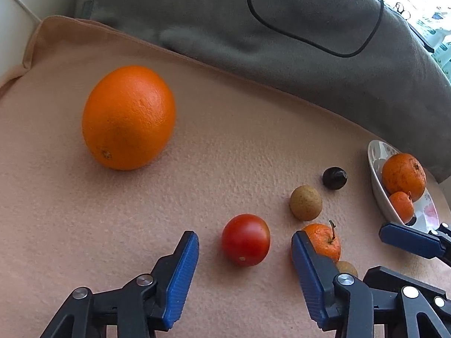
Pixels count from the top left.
Prompt: If motion from the red tomato at (x=246, y=234)'s position to the dark fruit at (x=333, y=177)'s position continued one more equal step, would it end up to the right or left of the dark fruit at (x=333, y=177)?
Response: Right.

Prompt: If they were matching objects, which would take up more pixels in this wrist-camera shot, the dark fruit at (x=333, y=177) or the large orange at (x=129, y=115)?
Response: The large orange.

Prompt: Nudge the dark fruit at (x=333, y=177) a little rightward in the picture: are the large orange at (x=129, y=115) and the dark fruit at (x=333, y=177) then closer together or further apart?
Response: Further apart.

Prompt: If this photo were mirrored by mistake, on which side of the large orange at (x=129, y=115) would the red tomato at (x=246, y=234) appear, right or left?
Response: Left.

Prompt: Suppose you skip the dark fruit at (x=333, y=177) except when it is nearer the camera than the large orange at (x=129, y=115). Do you skip the dark fruit at (x=333, y=177)?
Response: Yes.

